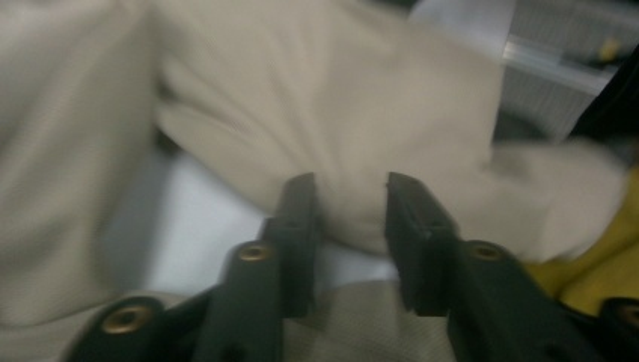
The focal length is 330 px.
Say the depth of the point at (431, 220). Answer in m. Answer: 0.077 meters
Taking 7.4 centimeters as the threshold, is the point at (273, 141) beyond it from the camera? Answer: Yes
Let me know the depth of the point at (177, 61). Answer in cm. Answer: 12.7 centimeters
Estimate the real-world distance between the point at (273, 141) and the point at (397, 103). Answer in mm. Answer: 51 millimeters
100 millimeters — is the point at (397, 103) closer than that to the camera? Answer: No
